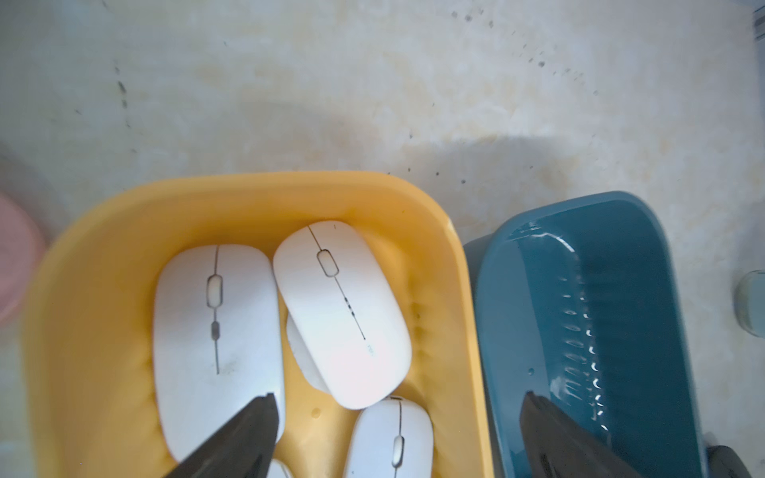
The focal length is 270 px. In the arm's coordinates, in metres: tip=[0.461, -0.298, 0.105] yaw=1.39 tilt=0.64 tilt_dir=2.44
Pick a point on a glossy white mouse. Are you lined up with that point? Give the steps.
Glossy white mouse: at (391, 440)
Where the gripper would land if it went straight down: (359, 360)
Gap right in the picture ≈ 0.022 m
Gap up in the picture ≈ -0.048 m
Picture right, in the arm's axes = (cos(yaw), sin(yaw)) = (cos(1.39), sin(1.39)) = (0.180, 0.984)
Picture up, in the arm's axes = (-sin(yaw), cos(yaw)) = (-0.984, 0.180)
Move = gap right × picture right + gap up × picture up = 0.022 × (0.180, 0.984) + (-0.048) × (-0.984, 0.180) = (0.051, 0.013) m
New position = tip + move = (0.461, -0.298) + (0.051, 0.013) = (0.512, -0.285) m
Distance to move = √(0.051² + 0.013²) = 0.053 m
Lined up (within 0.02 m)? 0.053 ≥ 0.02, so no
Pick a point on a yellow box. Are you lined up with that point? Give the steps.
Yellow box: at (97, 432)
Where the gripper would land if it went straight down: (359, 360)
Gap right in the picture ≈ -0.104 m
Gap up in the picture ≈ -0.014 m
Picture right, in the arm's axes = (cos(yaw), sin(yaw)) = (cos(1.39), sin(1.39)) = (0.180, 0.984)
Picture up, in the arm's axes = (-sin(yaw), cos(yaw)) = (-0.984, 0.180)
Move = gap right × picture right + gap up × picture up = -0.104 × (0.180, 0.984) + (-0.014) × (-0.984, 0.180) = (-0.005, -0.105) m
New position = tip + move = (0.461, -0.298) + (-0.005, -0.105) = (0.456, -0.403) m
Distance to move = √((-0.005)² + (-0.105)²) = 0.105 m
Lined up (within 0.02 m)? 0.105 ≥ 0.02, so no
